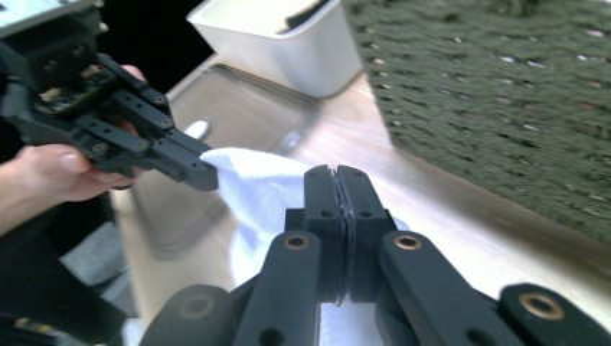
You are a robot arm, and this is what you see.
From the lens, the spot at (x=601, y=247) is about 140 millimeters away.
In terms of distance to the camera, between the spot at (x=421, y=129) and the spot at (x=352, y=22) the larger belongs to the spot at (x=421, y=129).
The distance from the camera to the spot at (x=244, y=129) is 341 millimeters.
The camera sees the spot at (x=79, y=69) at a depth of 196 millimeters.
